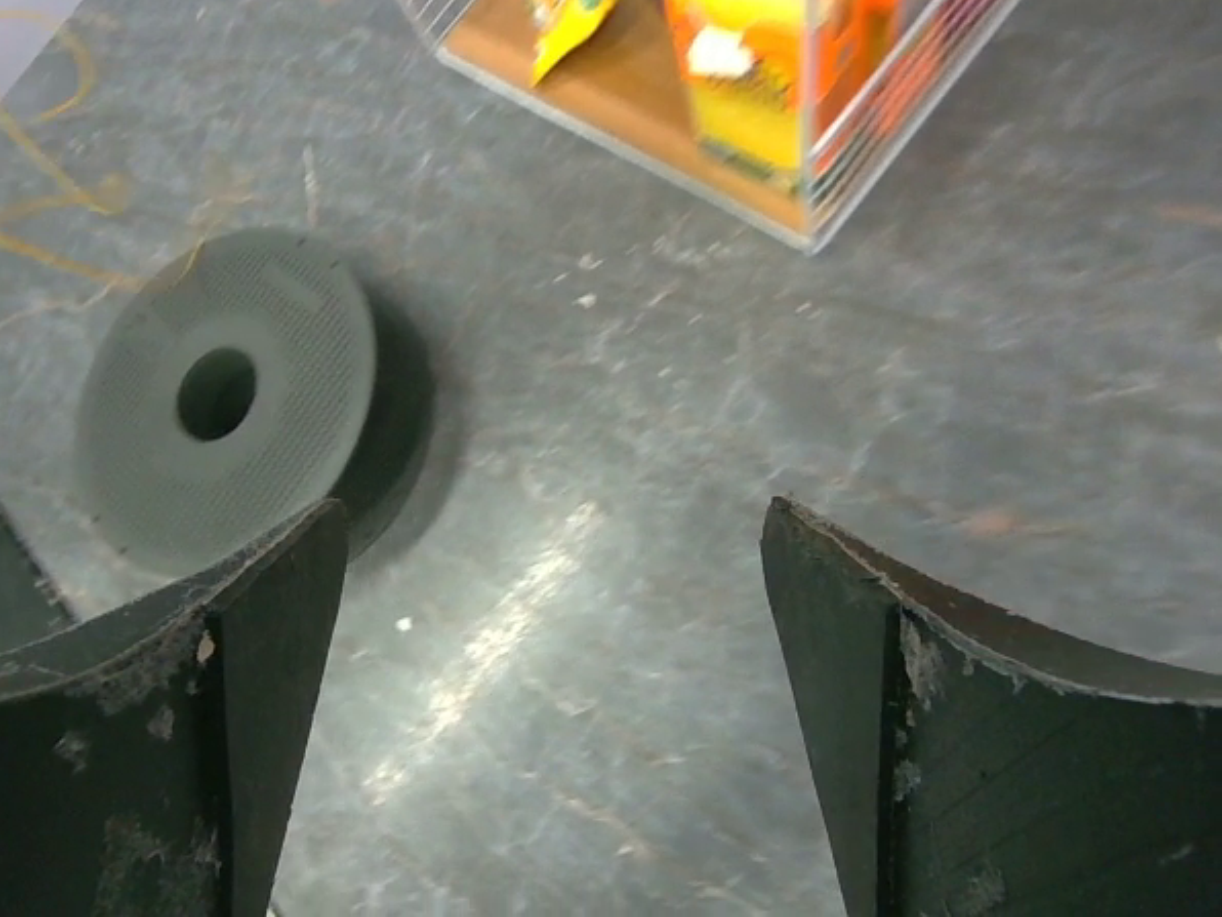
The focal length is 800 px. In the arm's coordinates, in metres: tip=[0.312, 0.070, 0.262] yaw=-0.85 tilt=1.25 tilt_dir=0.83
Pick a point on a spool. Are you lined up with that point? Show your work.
Spool: pixel (224, 423)
Going straight down, the gripper lands at: (724, 636)
Offset right in the image: about -0.273 m
Offset up in the image: about 0.127 m
Image right, in the arm's axes = (cos(yaw), sin(yaw)) = (cos(-0.85), sin(-0.85)) = (0.660, -0.751)
Image up, in the arm's axes = (-sin(yaw), cos(yaw)) = (0.751, 0.660)
Move = offset right * image right + offset up * image up = -0.273 * (0.660, -0.751) + 0.127 * (0.751, 0.660) = (-0.085, 0.289) m
New position = tip + move = (0.312, 0.070) + (-0.085, 0.289) = (0.227, 0.359) m
Length of the move = sqrt((-0.085)^2 + 0.289^2) = 0.301 m
Lined up (within 0.02 m)? 0.301 >= 0.02, so no
